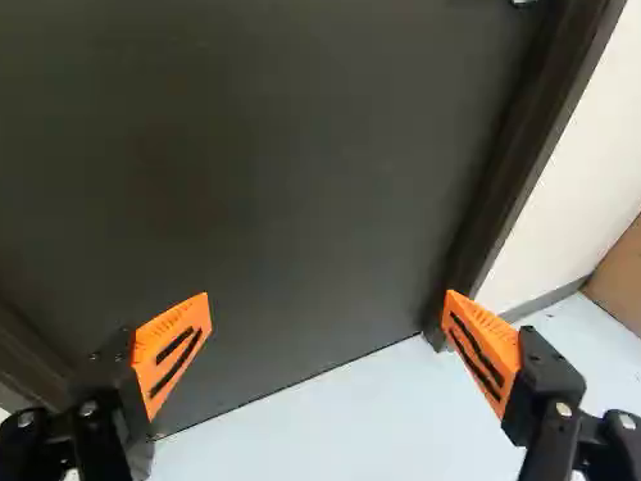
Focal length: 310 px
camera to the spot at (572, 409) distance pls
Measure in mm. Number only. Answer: 108
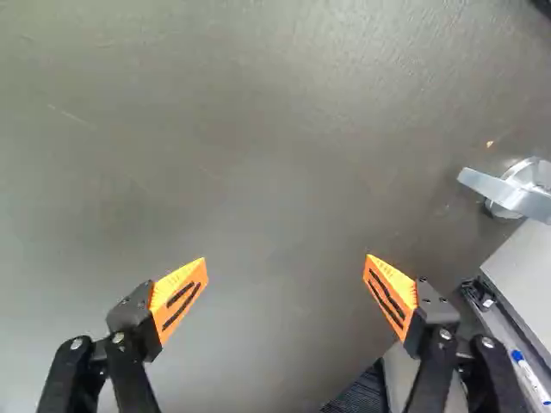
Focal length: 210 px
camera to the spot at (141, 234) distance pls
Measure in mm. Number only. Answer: 242
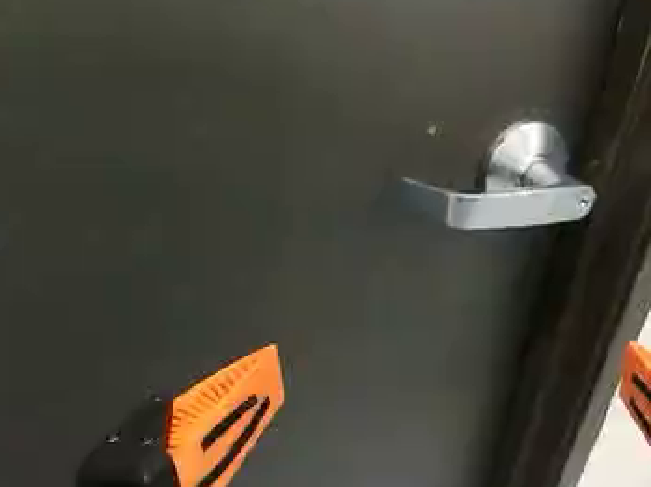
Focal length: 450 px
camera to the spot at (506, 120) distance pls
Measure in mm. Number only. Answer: 328
